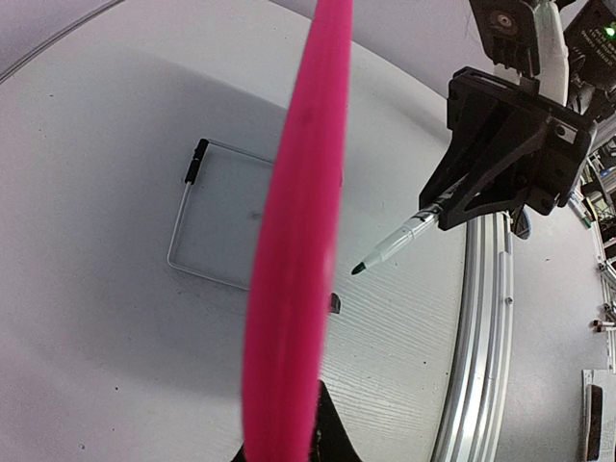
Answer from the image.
(1) Report the depth value at the spot at [404, 19].
(a) 1100 mm
(b) 2179 mm
(c) 555 mm
Solution: c
(2) the camera and the spot at [218, 449] more than 100 mm apart?
(a) No
(b) Yes
Solution: b
(3) Would the spot at [370, 220] be farther from the viewpoint than the spot at [99, 329]?
(a) Yes
(b) No
Solution: a
